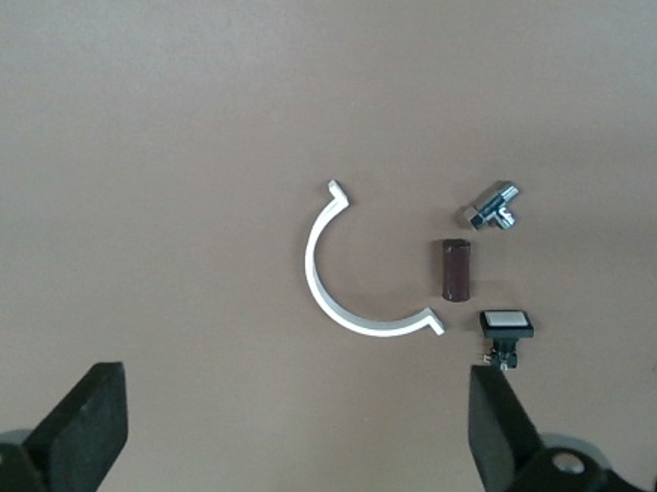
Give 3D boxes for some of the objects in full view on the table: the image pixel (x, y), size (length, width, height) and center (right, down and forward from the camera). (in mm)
1. white curved plastic part: [426, 318], [196, 94, 24], [29, 33, 632] mm

